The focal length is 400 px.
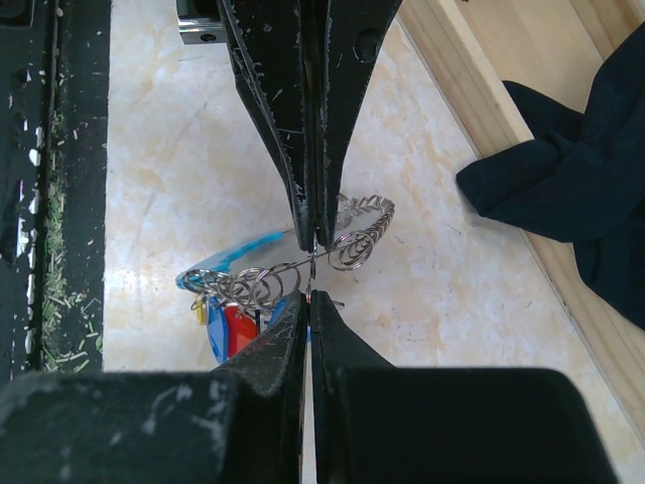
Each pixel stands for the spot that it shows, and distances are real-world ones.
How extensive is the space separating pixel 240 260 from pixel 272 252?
26 mm

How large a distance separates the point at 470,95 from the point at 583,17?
0.22m

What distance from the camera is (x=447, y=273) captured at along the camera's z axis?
35.0cm

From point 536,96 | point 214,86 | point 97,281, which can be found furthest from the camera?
point 536,96

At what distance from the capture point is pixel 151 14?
313 millimetres

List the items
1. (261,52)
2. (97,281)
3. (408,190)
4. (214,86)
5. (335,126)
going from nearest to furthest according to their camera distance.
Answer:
(261,52) < (335,126) < (97,281) < (214,86) < (408,190)

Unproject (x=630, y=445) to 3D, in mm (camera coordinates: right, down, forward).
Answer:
(296, 192, 376)

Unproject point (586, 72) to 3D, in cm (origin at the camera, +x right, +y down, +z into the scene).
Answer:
(29.2, -19.1, 43.2)

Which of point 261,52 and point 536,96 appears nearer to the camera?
point 261,52

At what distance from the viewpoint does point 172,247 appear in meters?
0.29

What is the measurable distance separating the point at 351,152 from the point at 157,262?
0.592ft

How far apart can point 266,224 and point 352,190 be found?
0.262 ft

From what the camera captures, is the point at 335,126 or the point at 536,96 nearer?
the point at 335,126

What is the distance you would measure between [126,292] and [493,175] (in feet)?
1.00

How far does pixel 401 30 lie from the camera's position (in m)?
0.38

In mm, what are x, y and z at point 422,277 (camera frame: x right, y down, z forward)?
(87, 28, 342)

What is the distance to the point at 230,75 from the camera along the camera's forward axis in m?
0.32

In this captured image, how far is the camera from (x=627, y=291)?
0.32 meters

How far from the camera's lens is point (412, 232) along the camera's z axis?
0.35m

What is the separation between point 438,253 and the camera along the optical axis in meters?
0.35

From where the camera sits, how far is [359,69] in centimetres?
11.3

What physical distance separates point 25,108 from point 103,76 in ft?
0.20

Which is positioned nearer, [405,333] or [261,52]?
[261,52]
